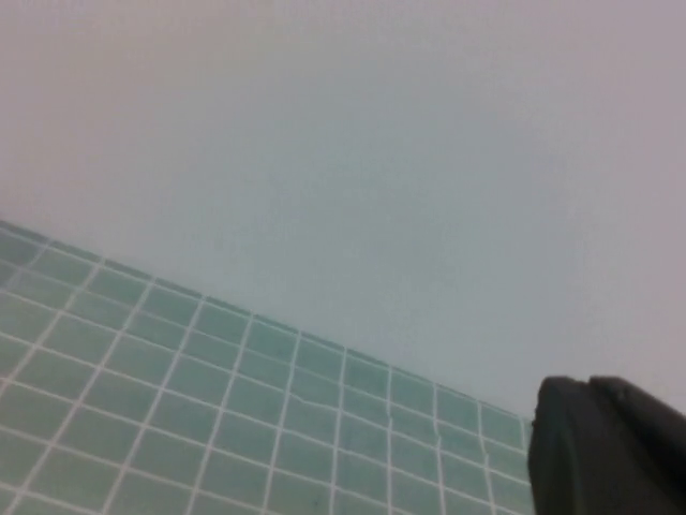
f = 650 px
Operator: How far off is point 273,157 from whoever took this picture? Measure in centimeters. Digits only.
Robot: 55.2
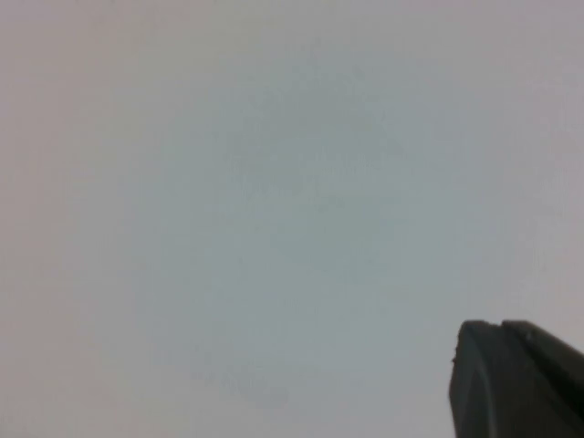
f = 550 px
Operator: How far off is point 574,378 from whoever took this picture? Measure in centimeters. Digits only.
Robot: 8.9
